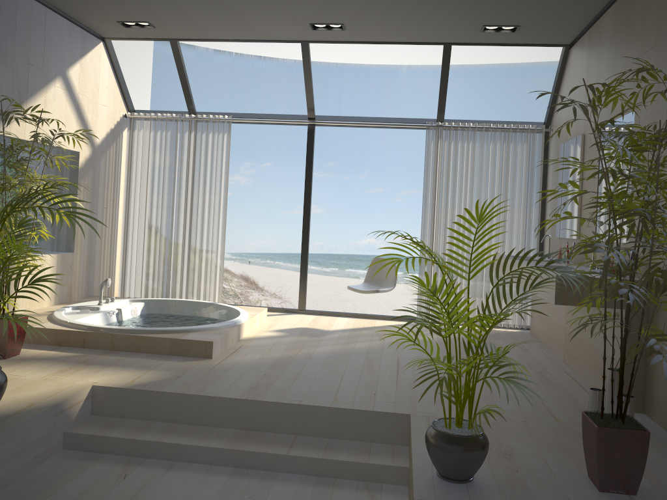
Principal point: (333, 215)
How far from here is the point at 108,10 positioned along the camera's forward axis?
5.01 metres

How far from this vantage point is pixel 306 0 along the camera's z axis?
179 inches

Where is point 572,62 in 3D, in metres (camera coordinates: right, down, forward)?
(2.17, -1.39, 5.23)

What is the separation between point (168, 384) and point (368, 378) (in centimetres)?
127

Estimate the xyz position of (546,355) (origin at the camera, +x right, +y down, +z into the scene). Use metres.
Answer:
(1.77, 1.16, 4.78)

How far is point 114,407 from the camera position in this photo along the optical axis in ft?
10.9

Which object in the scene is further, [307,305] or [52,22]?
[307,305]

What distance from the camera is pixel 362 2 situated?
14.9 ft

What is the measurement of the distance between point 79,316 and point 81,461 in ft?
6.68

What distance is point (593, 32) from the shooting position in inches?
183

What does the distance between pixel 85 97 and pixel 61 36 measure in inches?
24.6

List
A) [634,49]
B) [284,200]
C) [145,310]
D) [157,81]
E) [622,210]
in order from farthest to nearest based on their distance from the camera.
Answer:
[284,200]
[157,81]
[145,310]
[634,49]
[622,210]

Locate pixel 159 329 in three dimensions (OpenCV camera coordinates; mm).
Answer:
(-1290, 842, 4270)

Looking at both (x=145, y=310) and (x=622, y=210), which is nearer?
(x=622, y=210)

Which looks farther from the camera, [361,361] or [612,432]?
[361,361]

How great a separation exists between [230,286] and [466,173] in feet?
36.8

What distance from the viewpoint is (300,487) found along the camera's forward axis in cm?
278

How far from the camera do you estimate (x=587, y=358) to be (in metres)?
3.98

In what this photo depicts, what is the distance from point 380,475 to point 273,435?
65cm

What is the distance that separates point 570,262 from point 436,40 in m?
2.34

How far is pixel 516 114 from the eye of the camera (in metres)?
15.6

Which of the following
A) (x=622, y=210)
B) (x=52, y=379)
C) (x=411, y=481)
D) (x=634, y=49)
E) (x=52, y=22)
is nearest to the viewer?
(x=622, y=210)

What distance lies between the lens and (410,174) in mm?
16300
